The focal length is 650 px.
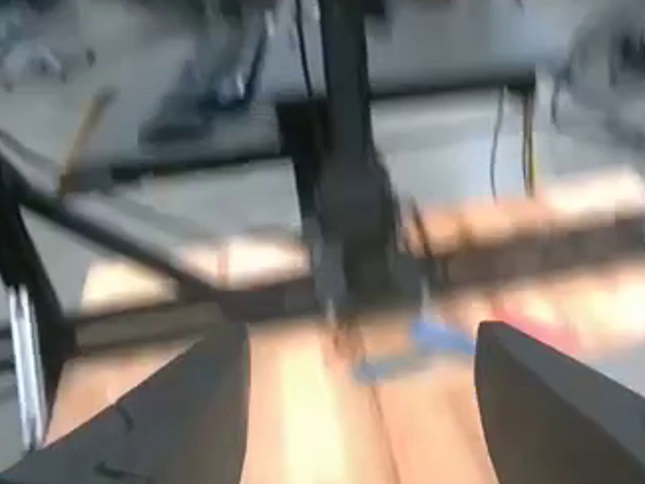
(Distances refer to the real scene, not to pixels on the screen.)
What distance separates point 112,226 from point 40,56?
16.073ft

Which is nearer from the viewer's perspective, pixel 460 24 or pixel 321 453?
pixel 321 453

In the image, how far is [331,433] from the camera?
609 mm

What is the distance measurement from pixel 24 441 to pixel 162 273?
0.216 metres

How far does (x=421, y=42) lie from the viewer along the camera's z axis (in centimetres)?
108.3

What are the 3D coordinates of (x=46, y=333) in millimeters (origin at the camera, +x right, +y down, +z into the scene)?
(-308, 102, 709)

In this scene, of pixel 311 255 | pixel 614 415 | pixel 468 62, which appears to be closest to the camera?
pixel 614 415

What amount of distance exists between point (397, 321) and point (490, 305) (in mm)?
107

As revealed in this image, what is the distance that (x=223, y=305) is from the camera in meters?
0.733

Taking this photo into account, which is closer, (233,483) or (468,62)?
(233,483)

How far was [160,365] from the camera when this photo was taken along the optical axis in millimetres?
720

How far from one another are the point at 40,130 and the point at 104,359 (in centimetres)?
358.1

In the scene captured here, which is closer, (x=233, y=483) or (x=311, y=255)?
(x=233, y=483)

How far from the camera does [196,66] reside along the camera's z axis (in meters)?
1.272

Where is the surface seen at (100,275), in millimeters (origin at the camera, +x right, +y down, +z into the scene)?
(-302, 46, 867)

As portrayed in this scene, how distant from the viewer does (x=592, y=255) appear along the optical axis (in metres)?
0.768

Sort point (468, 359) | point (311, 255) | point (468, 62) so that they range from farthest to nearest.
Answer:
point (468, 62) > point (311, 255) > point (468, 359)

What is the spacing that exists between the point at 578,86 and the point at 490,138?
53.9cm

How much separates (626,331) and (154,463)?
2.291 ft

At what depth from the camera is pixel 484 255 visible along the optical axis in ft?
2.615

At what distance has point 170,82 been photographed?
4.003 ft

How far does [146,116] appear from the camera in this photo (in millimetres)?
1117

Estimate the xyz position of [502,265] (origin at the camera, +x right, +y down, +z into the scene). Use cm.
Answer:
(21.4, 2.8, 77.3)
